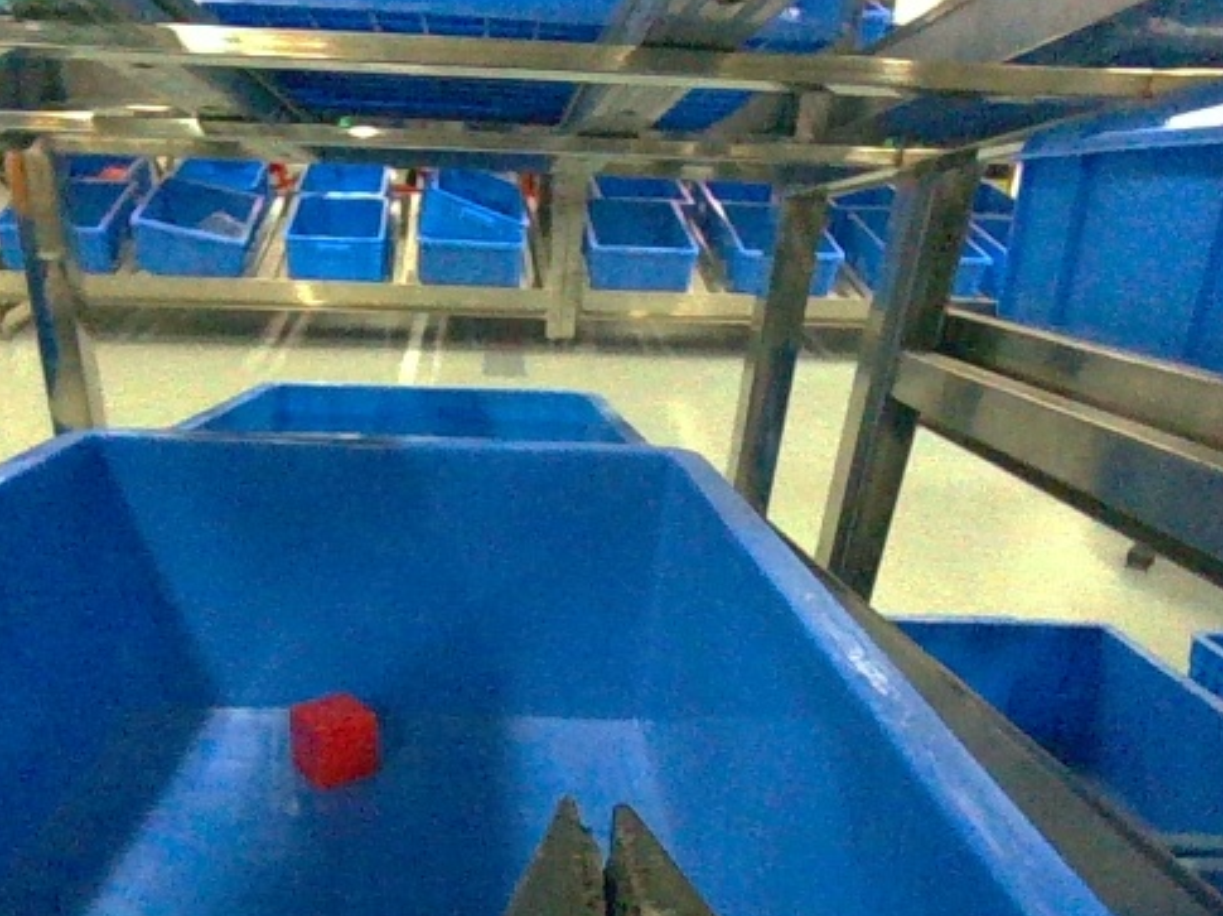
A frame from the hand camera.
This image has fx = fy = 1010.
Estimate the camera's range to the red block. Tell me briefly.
53.1 cm, roughly.
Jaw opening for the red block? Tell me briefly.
Looks like 4.5 cm.
